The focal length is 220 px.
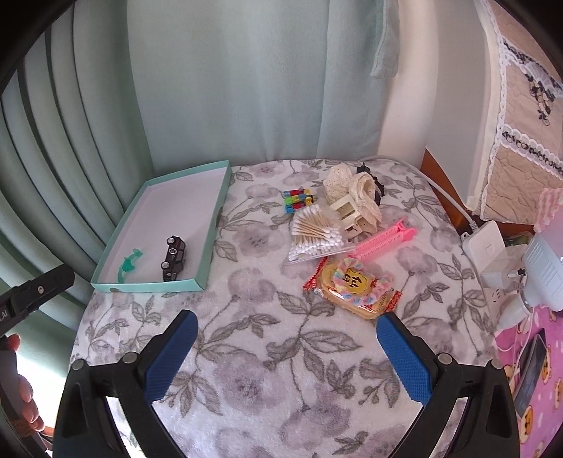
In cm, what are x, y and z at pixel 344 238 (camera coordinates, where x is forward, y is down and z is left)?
(23.8, -1.1, -6.7)

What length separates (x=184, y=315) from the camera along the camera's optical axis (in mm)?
92

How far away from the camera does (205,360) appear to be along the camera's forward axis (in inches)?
8.22

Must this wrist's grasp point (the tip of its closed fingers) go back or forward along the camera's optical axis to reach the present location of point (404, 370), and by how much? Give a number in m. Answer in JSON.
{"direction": "back", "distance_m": 0.059}

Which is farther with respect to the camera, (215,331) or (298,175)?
(298,175)

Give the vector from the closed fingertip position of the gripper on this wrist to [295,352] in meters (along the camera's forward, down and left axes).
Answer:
(0.079, 0.073, -0.009)

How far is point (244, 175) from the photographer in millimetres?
435

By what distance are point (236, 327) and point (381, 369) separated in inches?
6.57

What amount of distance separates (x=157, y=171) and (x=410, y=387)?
608mm

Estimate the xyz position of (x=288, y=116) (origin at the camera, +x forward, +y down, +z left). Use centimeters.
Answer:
(35.8, -25.2, -0.6)

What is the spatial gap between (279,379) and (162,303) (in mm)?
189

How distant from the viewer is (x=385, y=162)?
16.53 inches

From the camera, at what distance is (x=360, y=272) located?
0.23 metres

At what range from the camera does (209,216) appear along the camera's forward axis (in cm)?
36.2

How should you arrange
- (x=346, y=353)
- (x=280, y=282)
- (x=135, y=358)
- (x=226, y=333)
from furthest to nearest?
(x=280, y=282) → (x=226, y=333) → (x=346, y=353) → (x=135, y=358)

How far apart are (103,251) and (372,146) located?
0.61m

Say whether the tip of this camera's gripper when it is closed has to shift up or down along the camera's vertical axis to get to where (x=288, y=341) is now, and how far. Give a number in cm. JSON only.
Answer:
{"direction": "down", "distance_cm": 6.3}

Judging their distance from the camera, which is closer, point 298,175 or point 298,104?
point 298,104

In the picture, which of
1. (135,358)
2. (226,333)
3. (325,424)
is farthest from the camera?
(226,333)

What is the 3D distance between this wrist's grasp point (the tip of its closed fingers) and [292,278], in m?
0.14

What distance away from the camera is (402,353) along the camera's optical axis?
0.245 ft

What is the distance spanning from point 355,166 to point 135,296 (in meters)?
0.47

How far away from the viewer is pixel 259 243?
0.31m

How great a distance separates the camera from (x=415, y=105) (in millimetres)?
317

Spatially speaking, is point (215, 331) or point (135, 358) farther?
point (215, 331)

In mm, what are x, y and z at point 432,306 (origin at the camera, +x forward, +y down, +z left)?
(215, 71, -180)

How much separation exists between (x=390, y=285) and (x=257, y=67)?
0.39m
